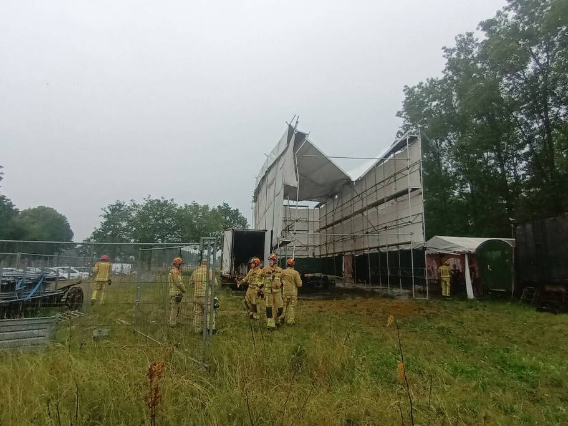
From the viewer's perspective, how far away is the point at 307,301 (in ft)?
40.7

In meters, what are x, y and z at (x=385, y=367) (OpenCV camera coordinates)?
(1.32, 2.02, 4.75)

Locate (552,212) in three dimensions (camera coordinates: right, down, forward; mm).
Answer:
(14474, -29, 19507)

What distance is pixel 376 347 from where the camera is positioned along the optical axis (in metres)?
5.73

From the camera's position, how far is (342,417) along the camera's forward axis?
308 centimetres

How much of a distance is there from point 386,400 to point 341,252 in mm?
19333

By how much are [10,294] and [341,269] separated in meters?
18.1

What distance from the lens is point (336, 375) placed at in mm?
4300

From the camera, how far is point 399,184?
15676 mm

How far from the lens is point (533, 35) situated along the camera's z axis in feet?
63.8

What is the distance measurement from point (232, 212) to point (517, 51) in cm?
4548

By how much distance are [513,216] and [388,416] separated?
22.8m

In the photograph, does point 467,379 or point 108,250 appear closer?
point 467,379

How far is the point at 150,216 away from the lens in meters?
45.9

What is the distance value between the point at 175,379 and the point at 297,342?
235 centimetres

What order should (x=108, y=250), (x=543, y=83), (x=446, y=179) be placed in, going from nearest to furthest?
(x=108, y=250), (x=543, y=83), (x=446, y=179)

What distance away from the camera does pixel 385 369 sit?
15.2 feet

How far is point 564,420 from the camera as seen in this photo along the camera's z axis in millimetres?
3420

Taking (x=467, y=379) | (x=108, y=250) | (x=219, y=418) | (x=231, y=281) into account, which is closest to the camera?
(x=219, y=418)

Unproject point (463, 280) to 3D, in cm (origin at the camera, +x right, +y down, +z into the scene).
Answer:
(744, 282, 1499)

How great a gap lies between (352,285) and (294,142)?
360 inches

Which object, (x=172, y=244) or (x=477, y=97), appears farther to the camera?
(x=477, y=97)

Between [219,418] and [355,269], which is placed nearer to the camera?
[219,418]
